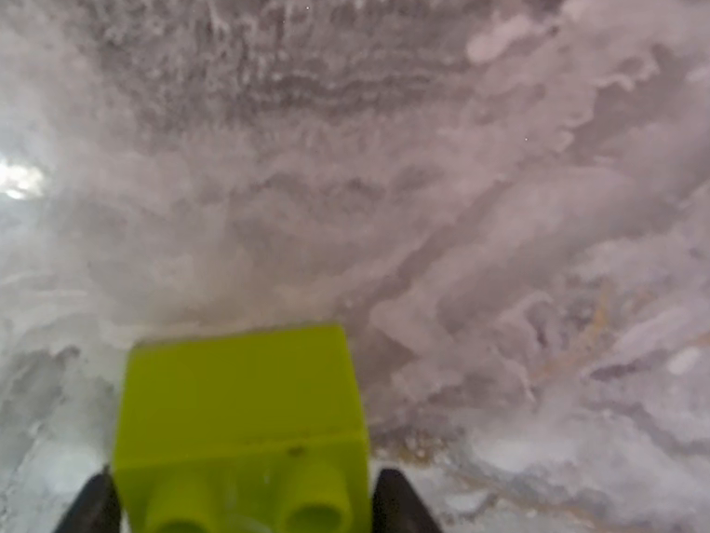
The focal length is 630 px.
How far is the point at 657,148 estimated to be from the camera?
3.56 inches

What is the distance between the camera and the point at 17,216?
0.076 m

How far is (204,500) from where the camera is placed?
3.26 inches

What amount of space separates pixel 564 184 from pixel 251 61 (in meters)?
0.046

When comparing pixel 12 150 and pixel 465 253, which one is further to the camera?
pixel 465 253

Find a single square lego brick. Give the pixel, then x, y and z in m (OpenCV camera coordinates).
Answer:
(242, 408), at (-0.016, 0.017, 0.087)

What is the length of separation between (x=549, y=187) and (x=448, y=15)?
0.092 ft

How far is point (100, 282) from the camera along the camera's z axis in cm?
8.5

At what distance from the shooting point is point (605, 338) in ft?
0.357

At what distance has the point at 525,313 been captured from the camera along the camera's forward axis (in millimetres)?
103

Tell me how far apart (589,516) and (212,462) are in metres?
0.081

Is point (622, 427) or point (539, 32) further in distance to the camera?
point (622, 427)

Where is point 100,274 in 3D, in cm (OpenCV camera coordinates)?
(-3.6, 0.1, 8.4)

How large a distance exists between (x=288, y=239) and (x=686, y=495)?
0.093 metres

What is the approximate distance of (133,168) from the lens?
7.6 centimetres

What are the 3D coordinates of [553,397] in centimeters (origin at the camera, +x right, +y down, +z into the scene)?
(3.1, 1.8, 11.5)

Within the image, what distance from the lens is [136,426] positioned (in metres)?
0.084
